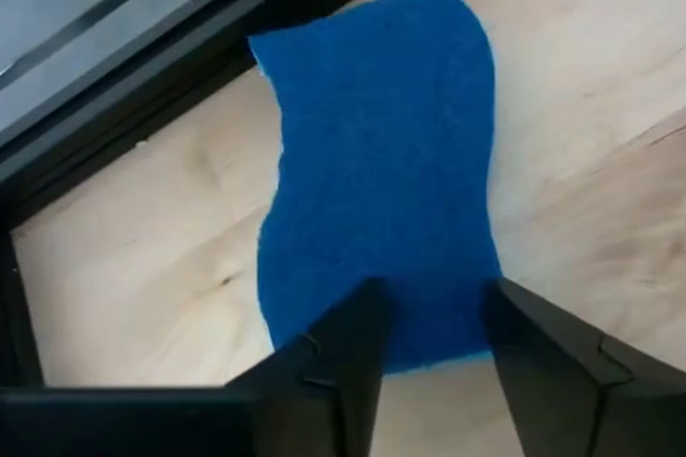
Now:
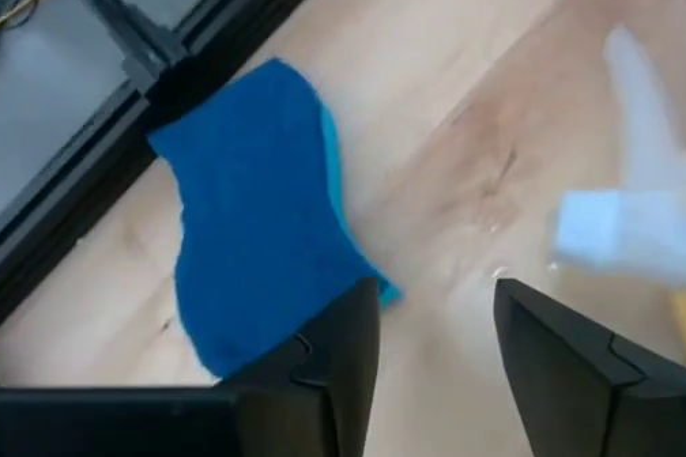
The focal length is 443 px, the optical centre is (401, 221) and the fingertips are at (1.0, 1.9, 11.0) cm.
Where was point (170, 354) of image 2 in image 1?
[225, 316]
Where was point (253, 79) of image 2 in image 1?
[408, 3]
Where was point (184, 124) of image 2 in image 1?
[300, 35]
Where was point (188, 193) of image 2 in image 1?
[291, 130]
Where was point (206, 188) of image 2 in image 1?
[314, 128]
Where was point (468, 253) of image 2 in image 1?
[633, 322]
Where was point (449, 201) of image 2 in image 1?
[622, 246]
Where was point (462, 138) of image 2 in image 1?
[657, 167]
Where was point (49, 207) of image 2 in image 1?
[114, 94]
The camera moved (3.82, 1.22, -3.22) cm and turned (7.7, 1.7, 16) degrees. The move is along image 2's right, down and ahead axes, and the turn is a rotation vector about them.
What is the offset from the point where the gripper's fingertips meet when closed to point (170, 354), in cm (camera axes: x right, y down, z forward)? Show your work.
Same point in image 1: (225, 316)
Lens distortion: small
Corrected for the turn = (225, 316) rotated by (-7.7, -1.7, -16) degrees = (245, 432)
Parallax in y = 432 - 354 = 78 px
Pixels from centre = 432 - 221 = 211 px
Depth = (focal length · move down - pixels from centre · move ahead) / parallax = (443 · 1.22 - 211 · (-3.22)) / 78 = (540.46 - (-679.42)) / 78 = 1219.88 / 78 = 15.6 cm
Right of the camera = (x - centre x) · depth / focal length = (170 - 401) · 15.6 / 443 = -8.1 cm
Down from the camera = (y - centre y) · depth / focal length = (354 - 221) · 15.6 / 443 = 4.7 cm
From the fingertips = (right, down, depth) - fingertips = (-8.1, 4.7, 15.6) - (1.0, 1.9, 11.0) = (-9.1, 2.8, 4.6) cm
Would the fingertips close on that exact spot? no
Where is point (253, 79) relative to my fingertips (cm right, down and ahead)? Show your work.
Same point in image 1: (408, 3)
Lens distortion: small
Corrected for the turn = (408, 3) rotated by (-7.7, -1.7, -16) degrees = (346, 80)
Parallax in x = 346 - 253 = 93 px
Pixels from centre = 346 - 401 = -55 px
Depth = (focal length · move right - pixels from centre · move ahead) / parallax = (443 · 3.82 - (-55) · (-3.22)) / 93 = (1692.26 - 177.1) / 93 = 1515.16 / 93 = 16.3 cm
Right of the camera = (x - centre x) · depth / focal length = (253 - 401) · 16.3 / 443 = -5.4 cm
Down from the camera = (y - centre y) · depth / focal length = (79 - 221) · 16.3 / 443 = -5.2 cm
From the fingertips = (right, down, depth) - fingertips = (-5.4, -5.2, 16.3) - (1.0, 1.9, 11.0) = (-6.4, -7.1, 5.3) cm
Would the fingertips close on that exact spot? no
